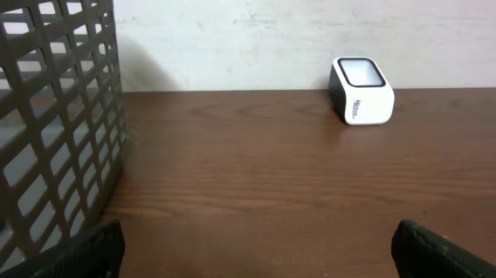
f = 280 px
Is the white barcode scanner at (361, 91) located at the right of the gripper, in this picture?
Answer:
Yes
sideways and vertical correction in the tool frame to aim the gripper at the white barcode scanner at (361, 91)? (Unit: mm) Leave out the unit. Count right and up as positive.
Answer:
[175, -69]
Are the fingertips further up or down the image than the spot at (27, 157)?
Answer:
Down
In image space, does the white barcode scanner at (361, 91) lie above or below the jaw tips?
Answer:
Above
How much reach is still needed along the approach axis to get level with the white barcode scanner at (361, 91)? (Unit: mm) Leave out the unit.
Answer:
384
